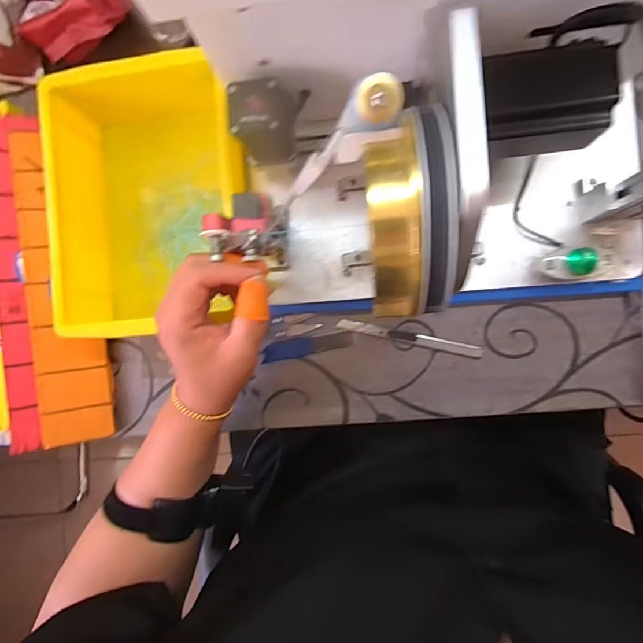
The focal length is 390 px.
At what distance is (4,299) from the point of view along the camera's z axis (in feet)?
1.345

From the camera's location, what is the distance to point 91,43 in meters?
0.417

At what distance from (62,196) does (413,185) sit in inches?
13.65

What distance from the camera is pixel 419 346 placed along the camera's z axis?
385mm

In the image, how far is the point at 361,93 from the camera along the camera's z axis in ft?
0.635

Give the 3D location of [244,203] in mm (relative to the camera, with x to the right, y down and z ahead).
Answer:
(-56, -86, 284)

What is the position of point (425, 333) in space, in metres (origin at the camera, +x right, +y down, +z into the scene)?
(0.103, 0.012, 0.385)

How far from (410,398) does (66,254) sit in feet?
1.176

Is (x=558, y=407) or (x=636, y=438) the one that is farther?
(x=636, y=438)

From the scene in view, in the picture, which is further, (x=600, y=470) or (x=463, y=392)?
(x=600, y=470)

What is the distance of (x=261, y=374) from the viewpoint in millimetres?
407

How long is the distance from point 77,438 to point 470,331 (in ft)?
1.403

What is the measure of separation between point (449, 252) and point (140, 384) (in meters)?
0.370

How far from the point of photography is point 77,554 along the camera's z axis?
13.10 inches

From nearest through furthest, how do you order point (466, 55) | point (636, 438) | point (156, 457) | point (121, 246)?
point (466, 55) → point (156, 457) → point (121, 246) → point (636, 438)

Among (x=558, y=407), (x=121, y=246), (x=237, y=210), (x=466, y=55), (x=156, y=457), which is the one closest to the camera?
(x=466, y=55)

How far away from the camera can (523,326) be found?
1.230 feet

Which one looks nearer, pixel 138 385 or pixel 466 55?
pixel 466 55

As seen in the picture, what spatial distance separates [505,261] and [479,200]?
198 millimetres

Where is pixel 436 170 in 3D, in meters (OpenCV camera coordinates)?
(0.054, -0.071, 0.184)

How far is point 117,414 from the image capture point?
428 millimetres

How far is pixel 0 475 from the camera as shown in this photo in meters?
1.413

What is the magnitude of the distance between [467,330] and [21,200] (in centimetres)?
47.7
